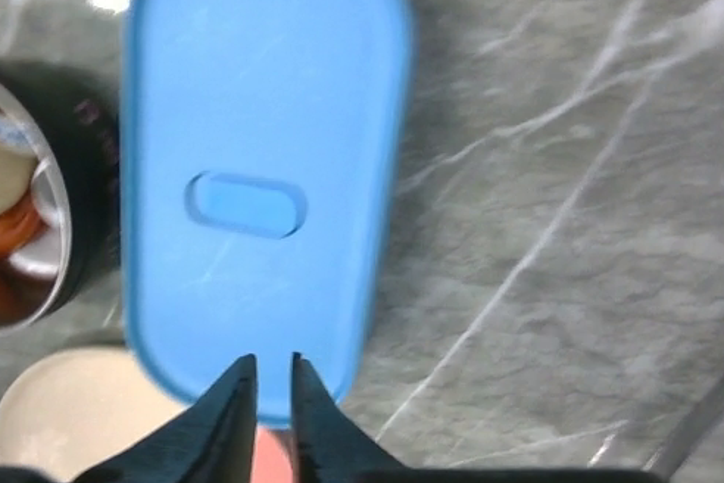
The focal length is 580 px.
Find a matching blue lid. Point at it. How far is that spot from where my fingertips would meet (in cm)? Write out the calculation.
Where the fingertips would meet: pixel (271, 370), depth ≈ 14.9 cm
Matching blue lid: pixel (270, 55), depth ≈ 19.9 cm
Forward = object depth - fingertip depth = 19.9 - 14.9 = 5.0 cm
Right of the fingertips ≈ -0.2 cm
Down from the fingertips ≈ -10.2 cm
Distance = √(forward² + right² + down²) = √(5.0² + (-0.2)² + (-10.2)²) = 11.4 cm
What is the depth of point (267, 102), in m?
0.205
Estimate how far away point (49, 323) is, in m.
0.332
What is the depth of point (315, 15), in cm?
19.1
